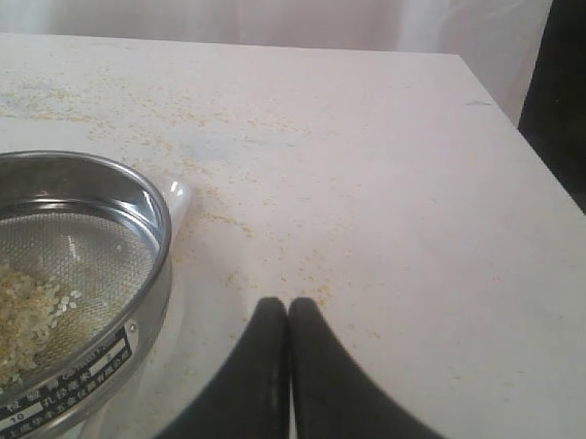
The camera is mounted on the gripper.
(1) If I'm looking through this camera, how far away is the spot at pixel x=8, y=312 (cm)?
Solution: 29.9 centimetres
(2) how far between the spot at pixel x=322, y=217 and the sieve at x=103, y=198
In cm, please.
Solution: 16.6 centimetres
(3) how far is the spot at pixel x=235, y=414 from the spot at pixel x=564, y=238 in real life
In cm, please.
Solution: 39.4 centimetres
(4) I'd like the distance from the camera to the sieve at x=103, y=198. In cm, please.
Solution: 36.6 centimetres
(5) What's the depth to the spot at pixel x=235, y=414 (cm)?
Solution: 7.3 centimetres
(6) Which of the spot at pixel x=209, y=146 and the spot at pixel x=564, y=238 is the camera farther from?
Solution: The spot at pixel x=209, y=146
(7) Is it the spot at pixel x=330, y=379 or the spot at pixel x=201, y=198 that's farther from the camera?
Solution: The spot at pixel x=201, y=198
